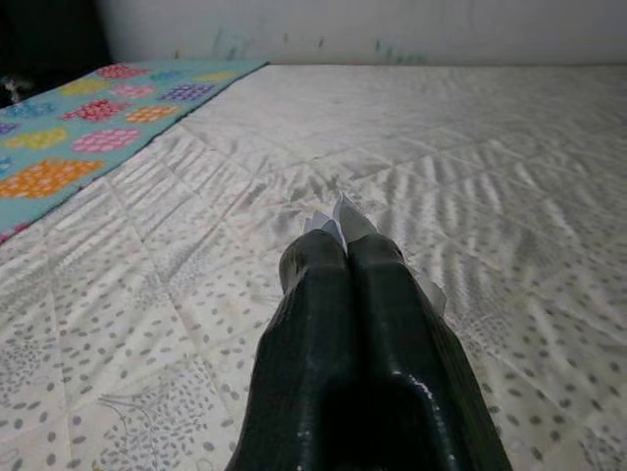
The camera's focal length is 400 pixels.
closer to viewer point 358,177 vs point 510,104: Point 358,177.
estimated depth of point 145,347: 33 centimetres.
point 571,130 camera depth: 72 centimetres.
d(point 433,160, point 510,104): 37 centimetres.
